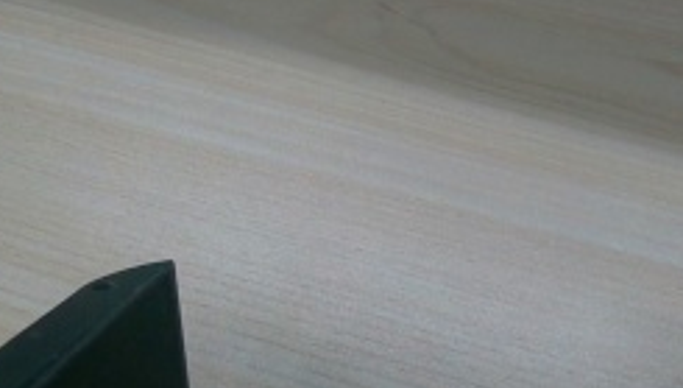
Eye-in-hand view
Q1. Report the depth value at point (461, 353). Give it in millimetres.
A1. 152 millimetres

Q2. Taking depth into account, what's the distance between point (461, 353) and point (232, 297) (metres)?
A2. 0.064 metres

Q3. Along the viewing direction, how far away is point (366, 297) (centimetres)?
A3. 16.6 centimetres

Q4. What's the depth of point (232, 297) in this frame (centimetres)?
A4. 16.8 centimetres

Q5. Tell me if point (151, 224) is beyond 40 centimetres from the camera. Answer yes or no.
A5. no

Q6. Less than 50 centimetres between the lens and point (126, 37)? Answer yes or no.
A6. yes

